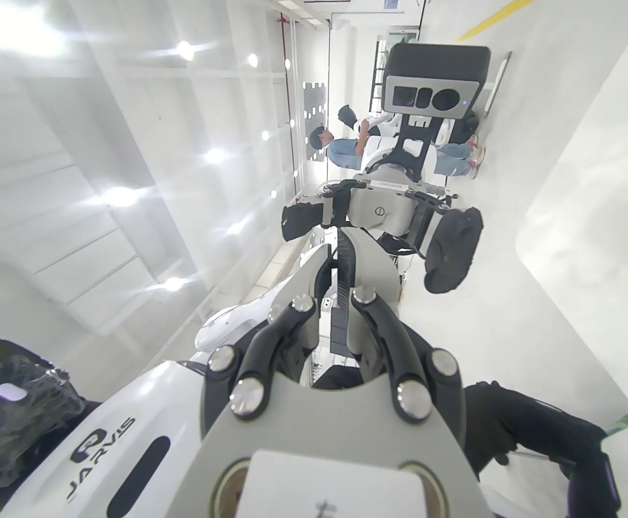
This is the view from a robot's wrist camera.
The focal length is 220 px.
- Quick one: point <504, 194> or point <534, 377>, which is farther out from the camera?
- Point <504, 194>.
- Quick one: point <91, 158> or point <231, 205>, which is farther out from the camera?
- Point <231, 205>.
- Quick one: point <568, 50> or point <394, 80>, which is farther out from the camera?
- Point <568, 50>.
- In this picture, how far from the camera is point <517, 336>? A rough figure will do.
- 4 feet.
